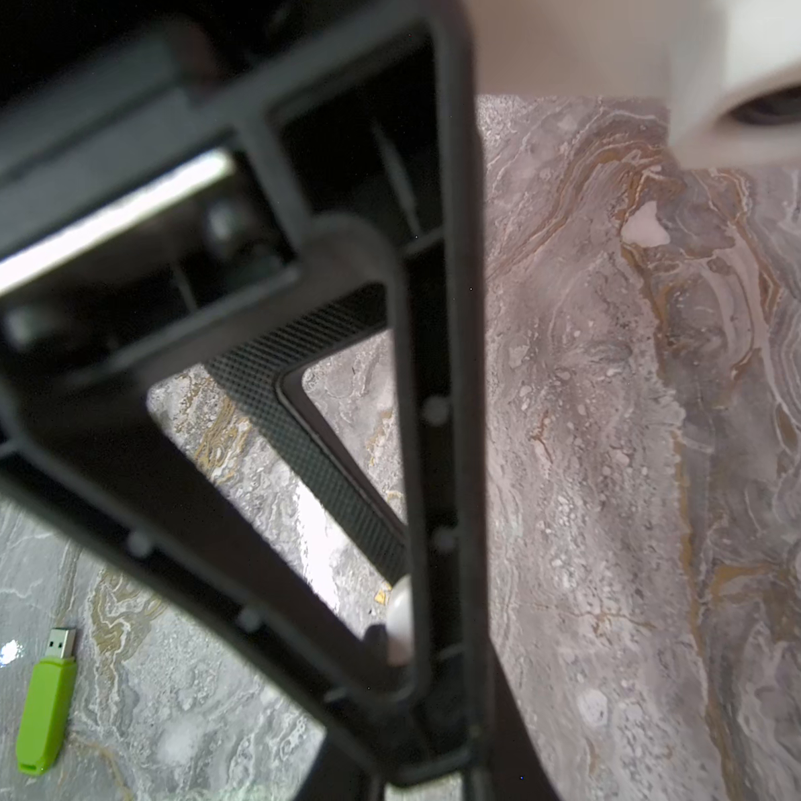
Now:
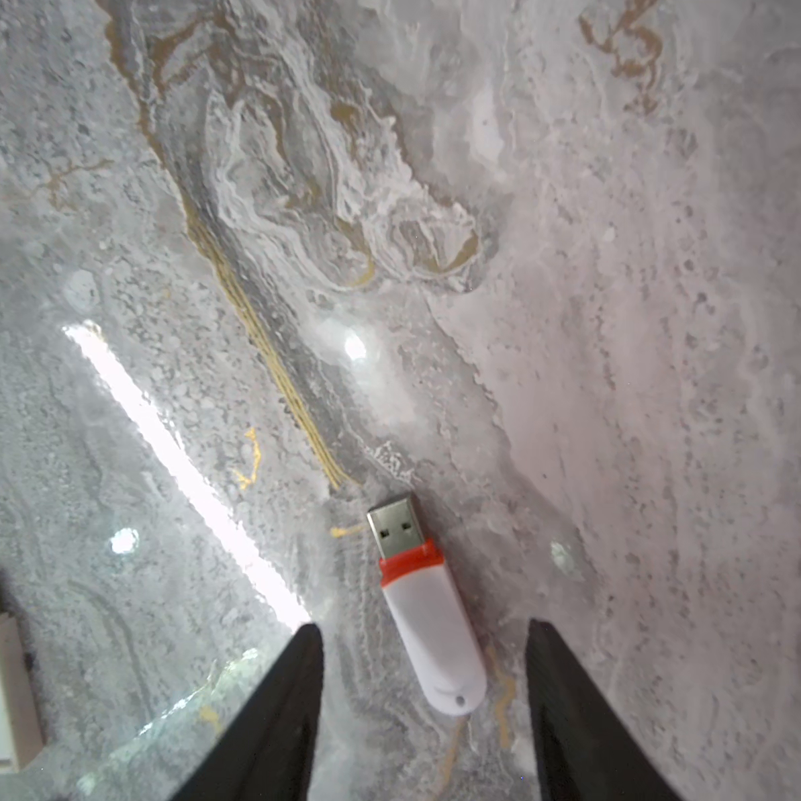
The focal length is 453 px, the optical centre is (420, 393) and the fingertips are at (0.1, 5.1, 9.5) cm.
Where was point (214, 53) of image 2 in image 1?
[770, 596]
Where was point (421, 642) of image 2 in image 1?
out of view
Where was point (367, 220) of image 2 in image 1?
out of view
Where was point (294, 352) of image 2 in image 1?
out of view
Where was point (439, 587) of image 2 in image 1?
out of view
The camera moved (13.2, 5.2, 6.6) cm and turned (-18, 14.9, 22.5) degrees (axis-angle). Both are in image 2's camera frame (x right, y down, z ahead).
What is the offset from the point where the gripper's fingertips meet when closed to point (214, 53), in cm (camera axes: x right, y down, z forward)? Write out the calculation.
In image 1: (770, 596)
Lens distortion: small
Corrected for the turn = (770, 596) rotated by (18, -14.9, -22.5) degrees = (618, 329)
Shift in x = 618 - 214 = 404 px
Pixels from centre = 618 - 420 = 198 px
Depth = (focal length * move right - pixels from centre * move ahead) / shift = (453 * 13.2 - 198 * 6.6) / 404 = (5979.6 - 1306.8) / 404 = 4672.8 / 404 = 11.6 cm
Right of the camera ~ -5.3 cm
Down from the camera ~ -8.1 cm
From the fingertips = (right, down, depth) - fingertips = (-5.3, -8.1, 11.6) - (0.1, 5.1, 9.5) = (-5.4, -13.2, 2.1) cm
If I closed now, would that point be between the fingertips? no
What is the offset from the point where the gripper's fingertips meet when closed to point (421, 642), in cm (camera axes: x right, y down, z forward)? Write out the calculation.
In image 1: out of view, so can't triangulate
Depth by eye ~ 11.8 cm
Right of the camera ~ 0.0 cm
Down from the camera ~ 6.1 cm
From the fingertips = (right, down, depth) - fingertips = (0.0, 6.1, 11.8) - (0.1, 5.1, 9.5) = (-0.1, 1.0, 2.3) cm
If I closed now, would that point be between the fingertips? no
